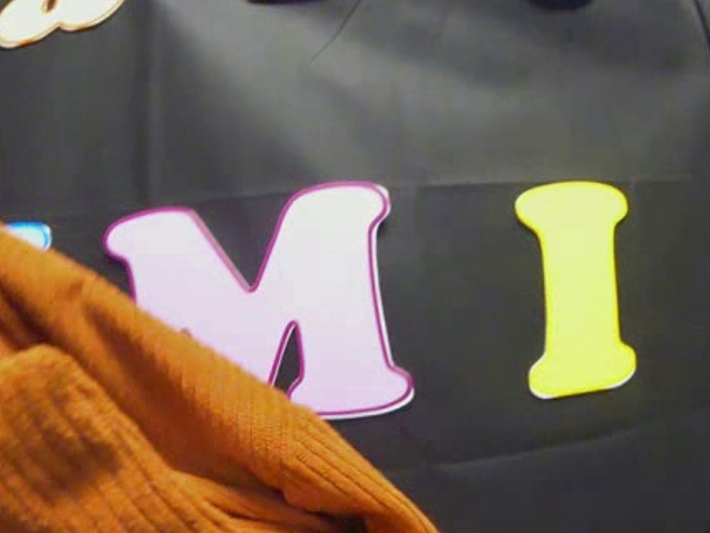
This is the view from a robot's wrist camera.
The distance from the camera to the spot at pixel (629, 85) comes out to 0.661 meters.
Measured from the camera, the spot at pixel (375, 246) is 0.611 meters away.
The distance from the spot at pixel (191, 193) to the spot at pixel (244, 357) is 0.235 meters.
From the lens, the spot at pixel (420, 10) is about 0.665 meters away.
